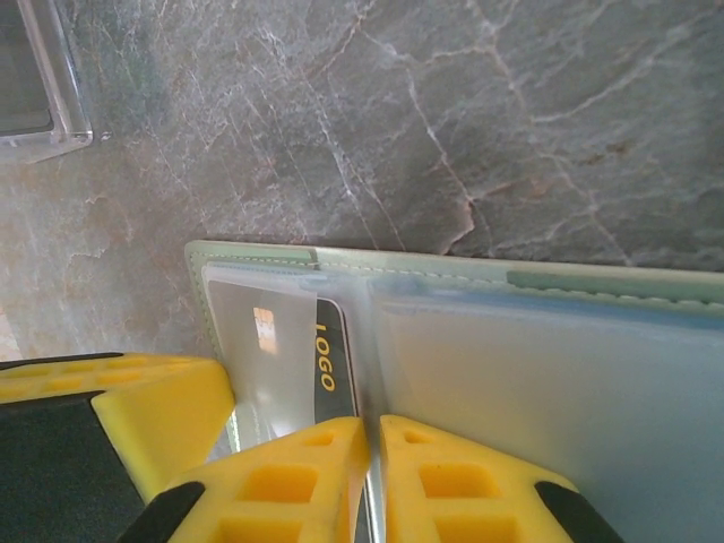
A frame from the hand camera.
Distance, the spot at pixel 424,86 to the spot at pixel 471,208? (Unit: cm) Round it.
2 cm
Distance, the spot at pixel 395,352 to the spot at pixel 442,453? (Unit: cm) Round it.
2 cm
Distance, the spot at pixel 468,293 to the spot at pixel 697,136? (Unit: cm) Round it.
4 cm
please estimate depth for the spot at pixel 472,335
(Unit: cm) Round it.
7 cm
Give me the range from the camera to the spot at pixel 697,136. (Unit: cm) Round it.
5 cm
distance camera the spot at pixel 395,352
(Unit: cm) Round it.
8 cm
